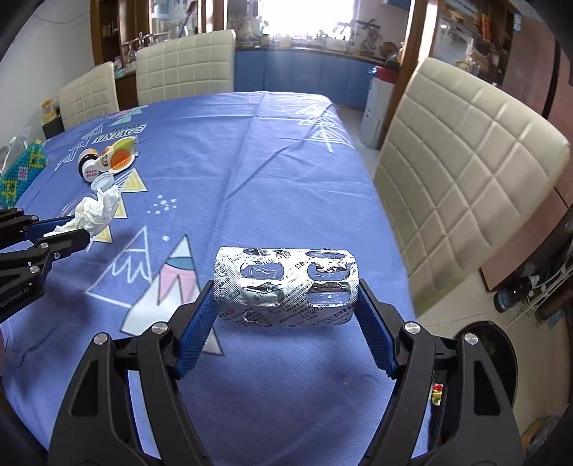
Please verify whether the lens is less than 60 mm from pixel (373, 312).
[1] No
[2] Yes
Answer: 1
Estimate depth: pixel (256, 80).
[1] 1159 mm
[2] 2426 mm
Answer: 2
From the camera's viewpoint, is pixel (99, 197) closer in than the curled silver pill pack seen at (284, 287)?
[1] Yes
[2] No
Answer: 2
